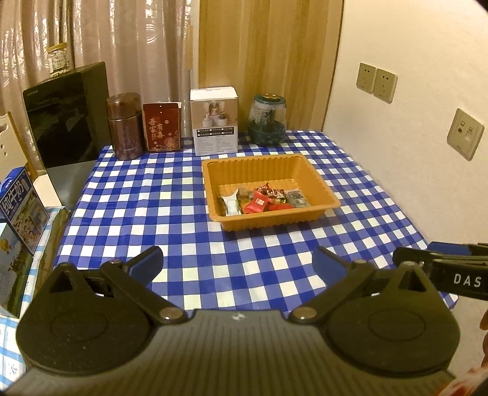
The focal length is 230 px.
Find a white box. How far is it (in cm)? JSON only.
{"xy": [214, 106], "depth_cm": 59.8}
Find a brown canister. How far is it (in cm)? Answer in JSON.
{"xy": [124, 109], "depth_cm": 56.4}
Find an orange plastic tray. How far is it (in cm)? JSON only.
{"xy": [285, 171], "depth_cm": 60.0}
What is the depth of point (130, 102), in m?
0.57
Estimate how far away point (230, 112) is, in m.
0.62
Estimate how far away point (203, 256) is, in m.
0.41
